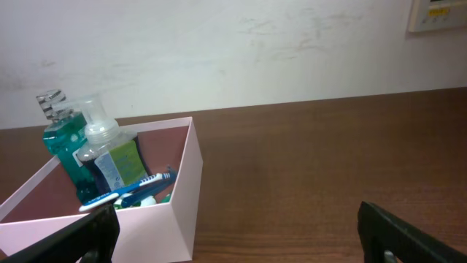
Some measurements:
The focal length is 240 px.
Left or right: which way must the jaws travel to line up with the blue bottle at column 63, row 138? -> Left.
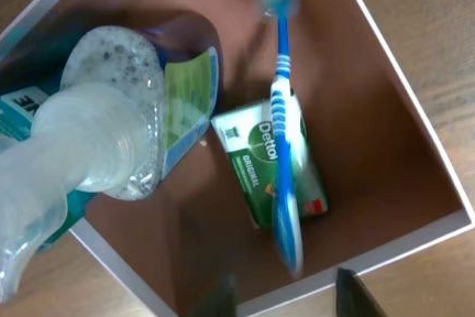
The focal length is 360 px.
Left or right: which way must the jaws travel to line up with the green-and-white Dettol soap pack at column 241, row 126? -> Left.
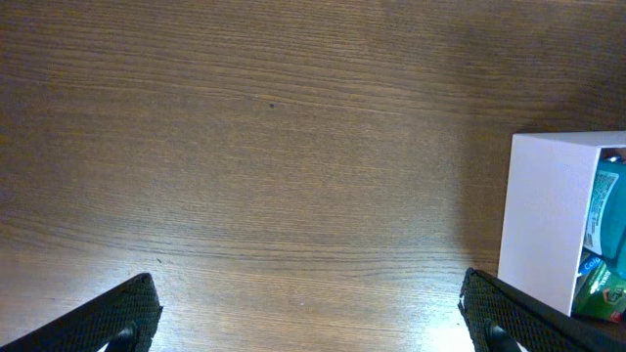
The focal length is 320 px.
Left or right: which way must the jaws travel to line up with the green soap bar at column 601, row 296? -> Right.
